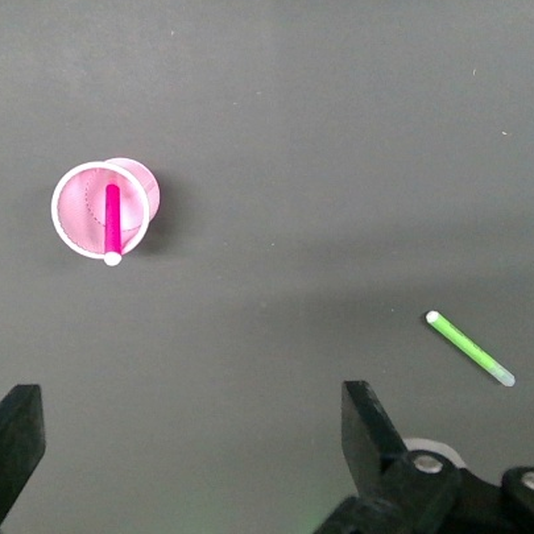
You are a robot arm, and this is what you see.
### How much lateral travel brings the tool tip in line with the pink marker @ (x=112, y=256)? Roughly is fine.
9 cm left.

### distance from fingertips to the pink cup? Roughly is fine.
39 cm.

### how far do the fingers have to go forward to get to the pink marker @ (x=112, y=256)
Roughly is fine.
29 cm.

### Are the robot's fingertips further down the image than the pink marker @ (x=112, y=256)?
Yes.

